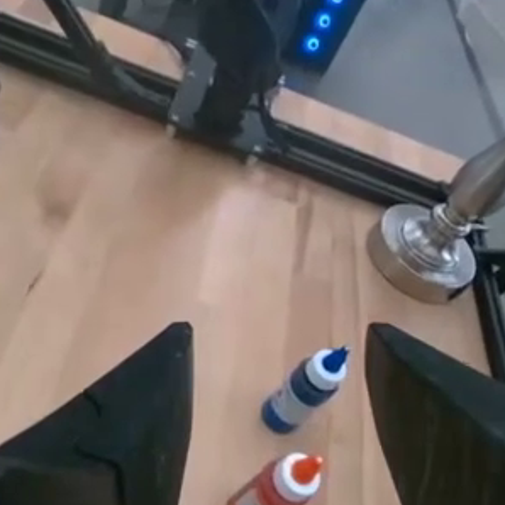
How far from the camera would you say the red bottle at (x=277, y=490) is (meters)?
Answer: Somewhere near 0.351 metres.
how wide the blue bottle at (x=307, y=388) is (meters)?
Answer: About 0.033 metres.
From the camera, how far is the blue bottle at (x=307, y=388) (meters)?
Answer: Its depth is about 0.420 metres.
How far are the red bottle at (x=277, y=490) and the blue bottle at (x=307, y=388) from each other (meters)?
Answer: Around 0.090 metres, point to point.
